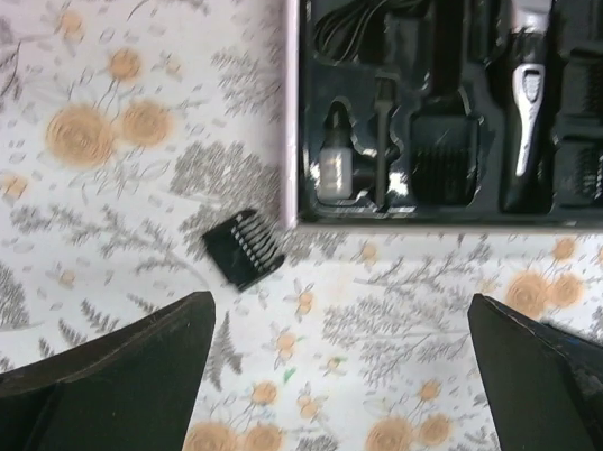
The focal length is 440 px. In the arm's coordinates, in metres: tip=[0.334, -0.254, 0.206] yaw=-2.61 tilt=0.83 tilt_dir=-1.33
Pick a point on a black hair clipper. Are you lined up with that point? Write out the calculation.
Black hair clipper: pixel (526, 91)
Spot straight below the gripper: (271, 255)
Offset right in the picture ≈ 0.171 m
Offset up in the picture ≈ 0.117 m
Picture right, in the arm's axes = (cos(yaw), sin(yaw)) = (cos(-2.61), sin(-2.61)) = (-0.862, -0.507)
Picture up, in the arm's axes = (-sin(yaw), cos(yaw)) = (0.507, -0.862)
Move = offset right × picture right + offset up × picture up = 0.171 × (-0.862, -0.507) + 0.117 × (0.507, -0.862) = (-0.088, -0.188) m
Target = tip + move = (0.334, -0.254) + (-0.088, -0.188) = (0.246, -0.442) m
Distance to move = √((-0.088)² + (-0.188)²) = 0.208 m
Lined up (within 0.02 m)? 0.208 ≥ 0.02, so no
